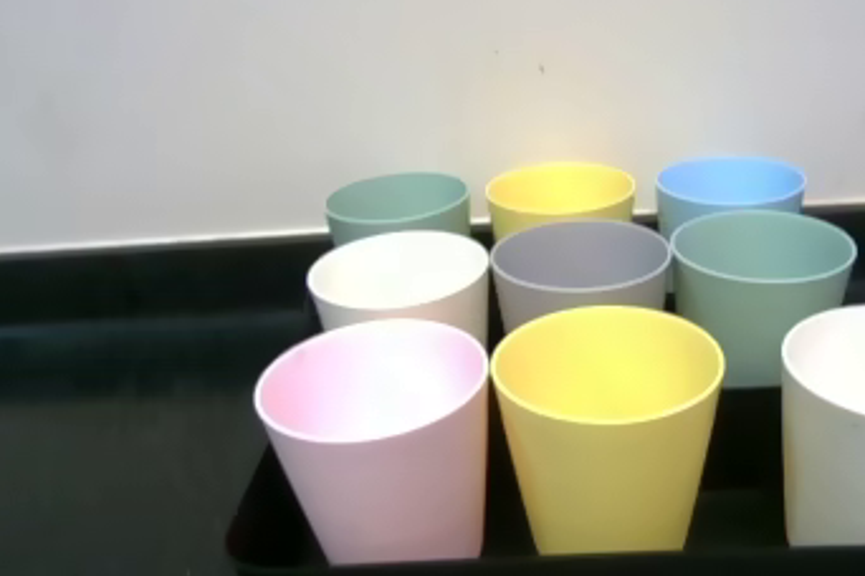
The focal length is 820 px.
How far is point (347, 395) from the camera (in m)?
0.31
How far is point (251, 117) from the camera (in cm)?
49.1
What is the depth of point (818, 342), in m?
0.29
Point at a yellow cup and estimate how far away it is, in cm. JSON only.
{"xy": [608, 425], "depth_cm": 24.6}
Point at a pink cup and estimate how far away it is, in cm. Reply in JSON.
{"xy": [375, 443], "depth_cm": 24.7}
